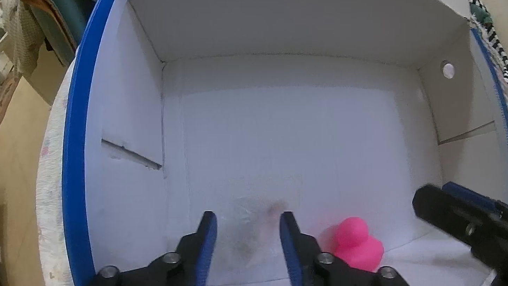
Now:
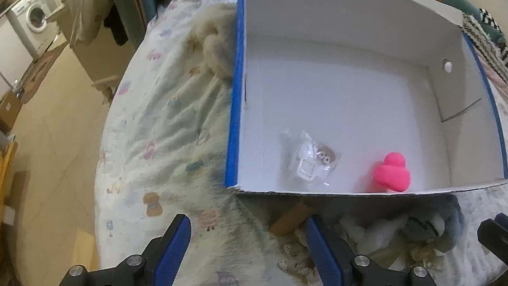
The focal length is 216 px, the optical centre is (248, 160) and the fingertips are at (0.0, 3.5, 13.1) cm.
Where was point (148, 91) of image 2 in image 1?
[62, 156]
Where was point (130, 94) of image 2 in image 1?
[51, 156]
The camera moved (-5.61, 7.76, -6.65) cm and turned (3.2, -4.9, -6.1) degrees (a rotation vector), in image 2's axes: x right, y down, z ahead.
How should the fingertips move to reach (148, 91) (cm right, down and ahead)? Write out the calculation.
Match in image 1: (62, 156)
Lens distortion: noticeable, but triangulation still works here
Corrected for the turn = (62, 156) rotated by (-3.2, 4.9, 6.1) degrees = (93, 150)
Shift in y = 150 - 91 = 59 px
Pixels from centre = 150 - 160 = -10 px
Depth = (focal length × move down - pixels from centre × move ahead) / shift = (216 × 7.76 - (-10) × (-6.65)) / 59 = (1676.16 - 66.5) / 59 = 1609.66 / 59 = 27.3 cm
Right of the camera ≈ -14.2 cm
Down from the camera ≈ -9.8 cm
Offset = (right, down, depth) - fingertips = (-14.2, -9.8, 27.3) - (0.0, 3.5, 13.1) = (-14.2, -13.3, 14.2) cm
Would closing now pinch that exact spot? no
